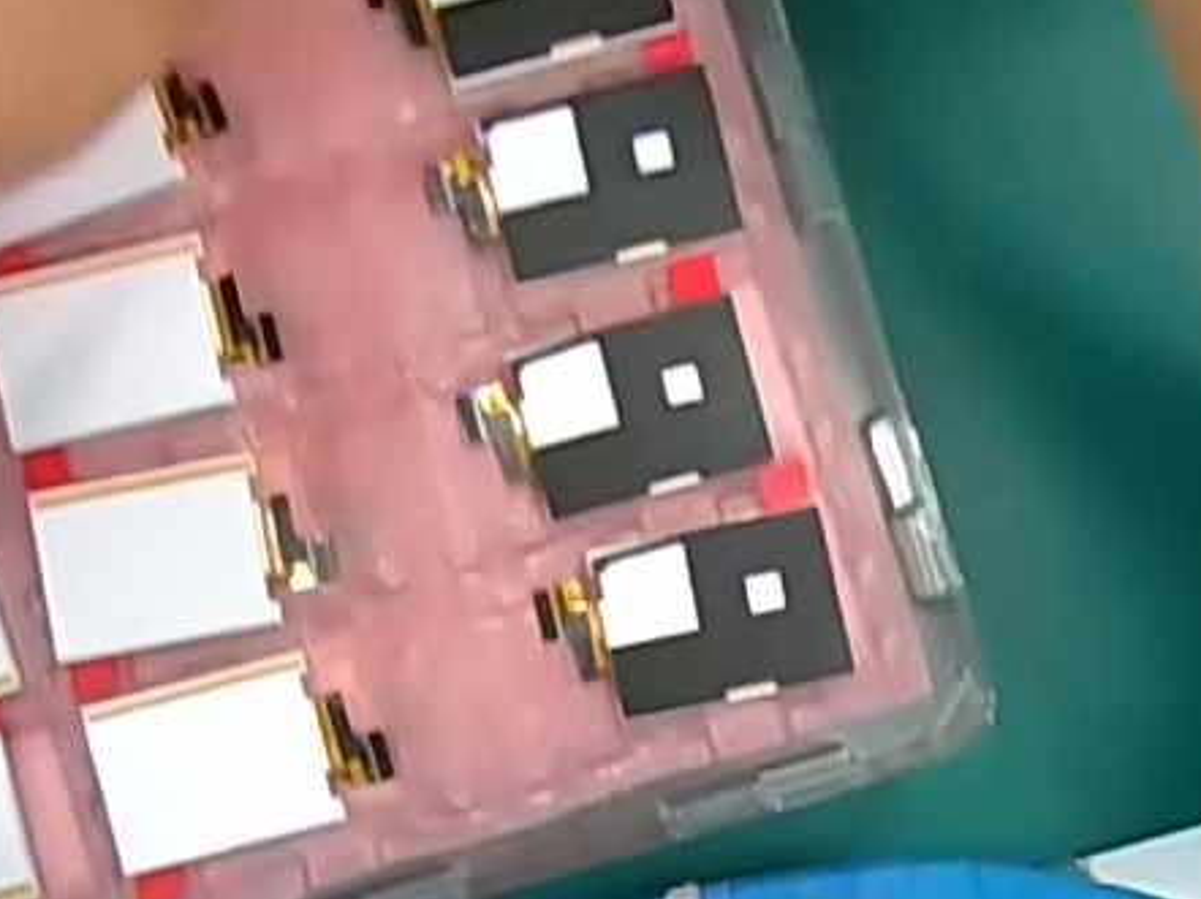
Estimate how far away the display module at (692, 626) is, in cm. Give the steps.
Edge pixels: (543, 636), (834, 567)
Real size: about 5.9 cm
Size in the image = sqrt((834 - 543)^2 + (636 - 567)^2) = 299 px
Focal length: about 1530 px
Distance = focal length * real size / size in the image = 1530 * 5.9 / 299 = 30.2 cm
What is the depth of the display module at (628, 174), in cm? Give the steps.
Edge pixels: (495, 201), (725, 148)
Real size: about 4.7 cm
Size in the image = sqrt((725 - 495)^2 + (201 - 148)^2) = 236 px
Distance = focal length * real size / size in the image = 1530 * 4.7 / 236 = 30.5 cm
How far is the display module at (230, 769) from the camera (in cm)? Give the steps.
Edge pixels: (102, 797), (329, 737)
Real size: about 4.7 cm
Size in the image = sqrt((329 - 102)^2 + (797 - 737)^2) = 235 px
Distance = focal length * real size / size in the image = 1530 * 4.7 / 235 = 30.6 cm
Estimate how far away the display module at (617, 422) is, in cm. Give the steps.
Edge pixels: (464, 434), (748, 351)
Real size: about 5.9 cm
Size in the image = sqrt((748 - 464)^2 + (434 - 351)^2) = 296 px
Distance = focal length * real size / size in the image = 1530 * 5.9 / 296 = 30.5 cm
